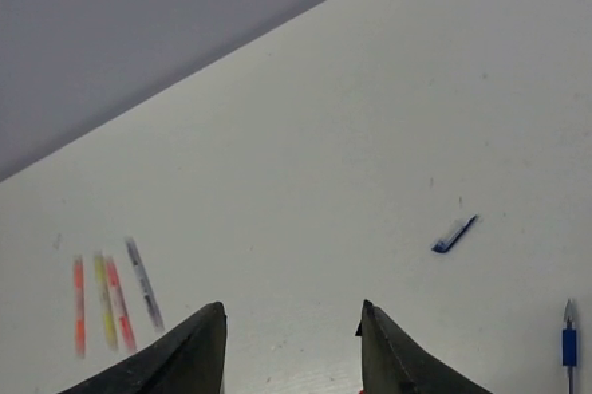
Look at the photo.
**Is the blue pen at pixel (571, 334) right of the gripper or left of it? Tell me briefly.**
Going by the photo, right.

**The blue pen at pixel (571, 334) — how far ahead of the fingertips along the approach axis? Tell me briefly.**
Roughly 136 mm.

